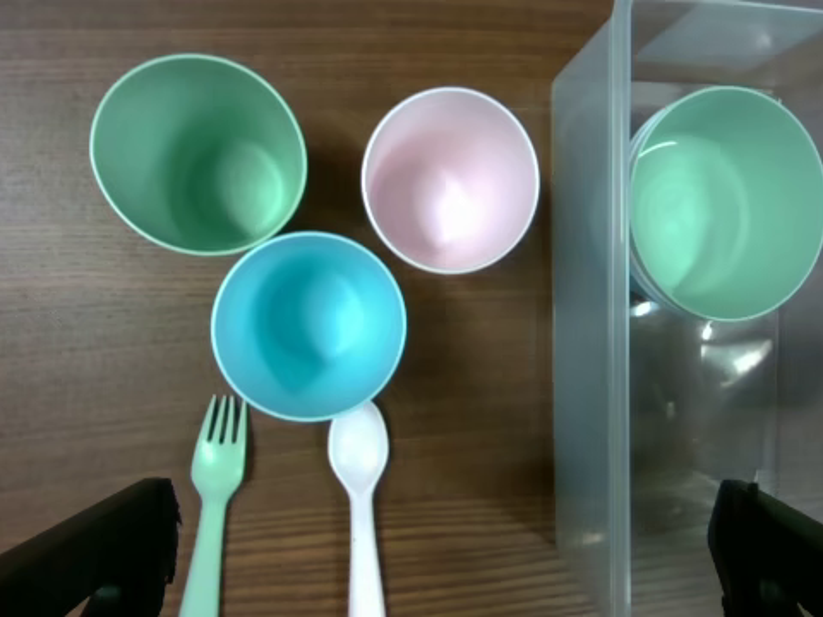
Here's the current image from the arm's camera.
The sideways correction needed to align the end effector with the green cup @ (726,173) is 16.6 centimeters right.
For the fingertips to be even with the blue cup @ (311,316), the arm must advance 19.7 centimeters.
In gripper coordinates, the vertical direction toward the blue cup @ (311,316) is down.
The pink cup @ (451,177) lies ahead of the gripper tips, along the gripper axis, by 24.1 centimeters.
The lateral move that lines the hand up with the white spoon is 5.0 centimeters left.
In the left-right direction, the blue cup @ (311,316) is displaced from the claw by 7.3 centimeters left.
